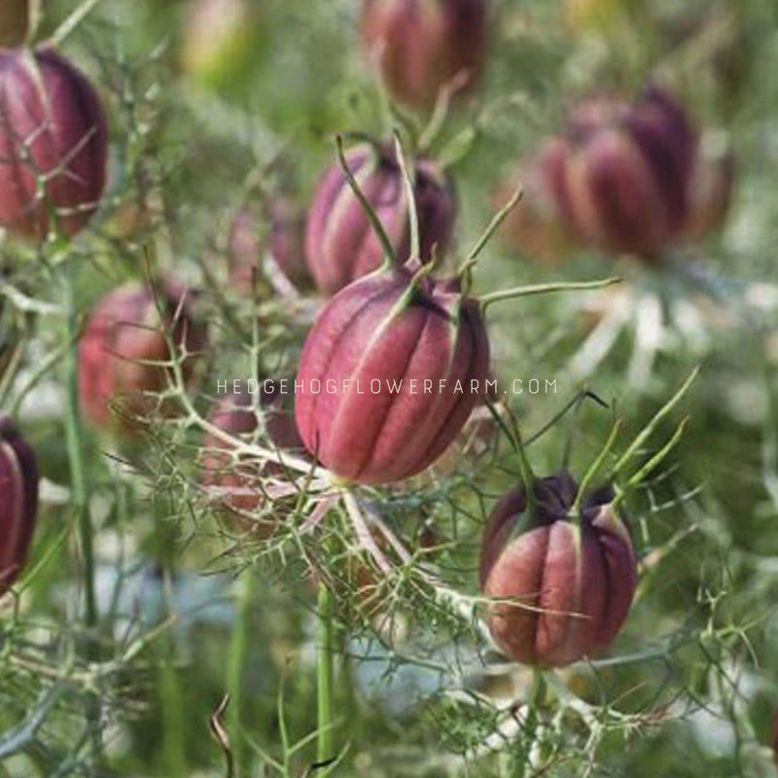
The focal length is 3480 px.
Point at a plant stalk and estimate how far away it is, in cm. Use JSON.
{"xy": [326, 676], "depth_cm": 41.9}
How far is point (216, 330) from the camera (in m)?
0.512
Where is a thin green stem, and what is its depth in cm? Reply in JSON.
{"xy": [82, 488], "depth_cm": 47.4}
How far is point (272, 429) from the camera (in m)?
0.435
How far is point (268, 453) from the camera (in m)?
0.419
